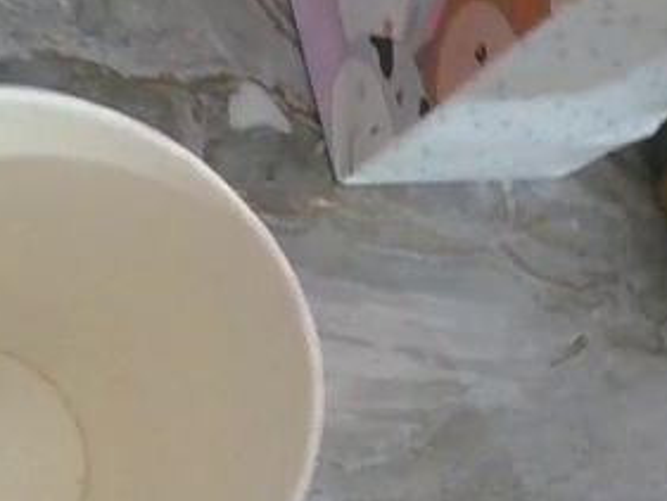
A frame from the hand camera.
Judge whether point 540,343 lies more than 26 centimetres away from the camera. yes
please estimate depth for point 112,435
Answer in cm. Write numbers in words. twenty-three centimetres
Point 354,307 and point 646,402: which is further from the camera? point 646,402
What's the camera depth reading for point 570,203 (cm)? Write numbers in words. thirty-nine centimetres
Camera-to-point 487,222 range (cm)? Write numbers in words. thirty-six centimetres
Where along the depth axis is point 433,385, counting from the camera (cm)? Write numbers in words. thirty-two centimetres
